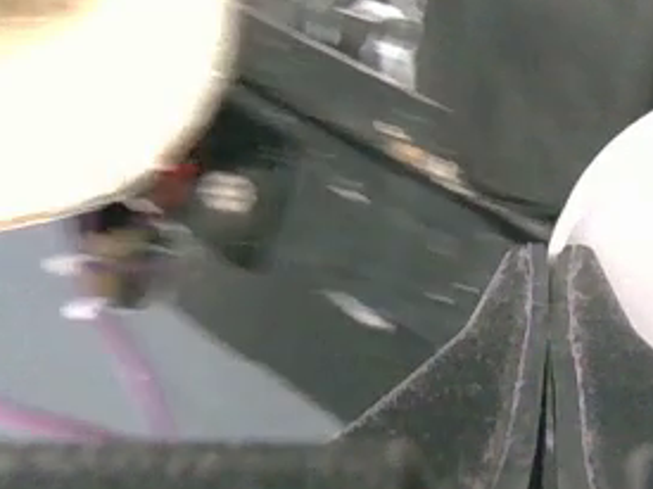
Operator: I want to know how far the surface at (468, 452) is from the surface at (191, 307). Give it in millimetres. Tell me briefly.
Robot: About 469mm.
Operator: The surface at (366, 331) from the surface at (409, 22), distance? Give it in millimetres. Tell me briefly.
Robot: approx 135mm
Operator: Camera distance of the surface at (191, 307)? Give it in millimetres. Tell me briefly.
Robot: Its depth is about 541mm.
